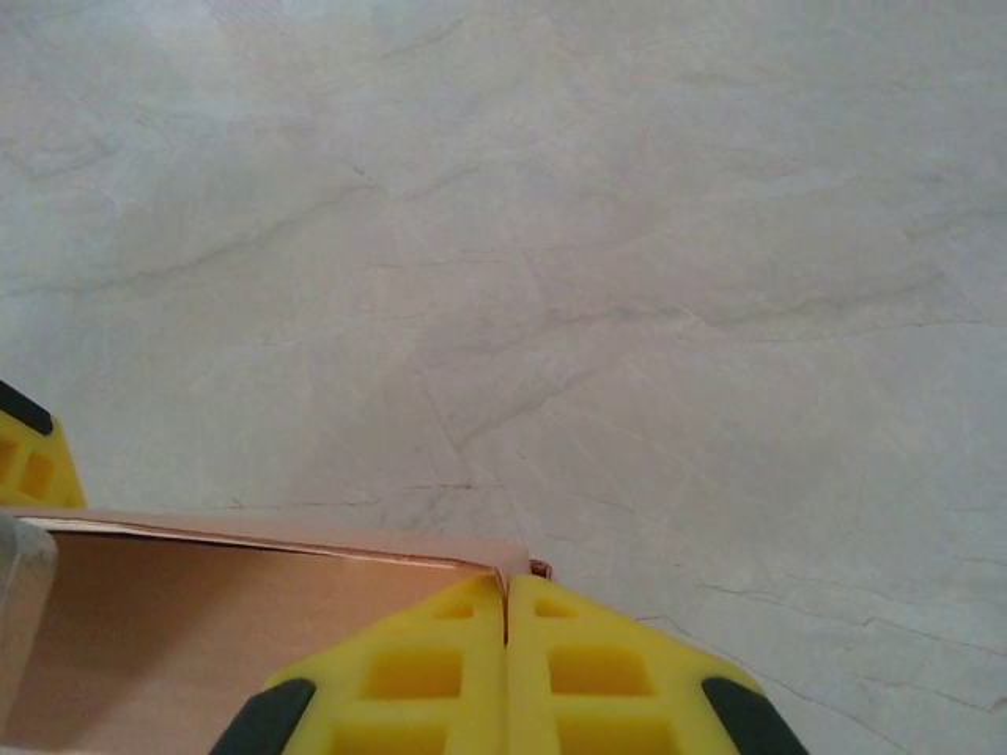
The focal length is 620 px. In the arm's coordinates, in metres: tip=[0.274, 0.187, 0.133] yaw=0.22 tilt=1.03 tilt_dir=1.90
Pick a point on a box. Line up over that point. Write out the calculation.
Box: at (177, 612)
Where the gripper would land: (578, 691)
Gap right in the image ~ -0.063 m
Gap up in the image ~ 0.005 m
Image right, in the arm's axes = (cos(yaw), sin(yaw)) = (cos(0.22), sin(0.22)) = (0.976, 0.218)
Image up, in the arm's axes = (-sin(yaw), cos(yaw)) = (-0.218, 0.976)
Move = gap right * image right + gap up * image up = -0.063 * (0.976, 0.218) + 0.005 * (-0.218, 0.976) = (-0.063, -0.009) m
New position = tip + move = (0.274, 0.187) + (-0.063, -0.009) = (0.211, 0.178) m
Length of the move = sqrt((-0.063)**2 + (-0.009)**2) = 0.064 m
Lined up to begin with (within 0.02 m)? 0.064 >= 0.02, so no
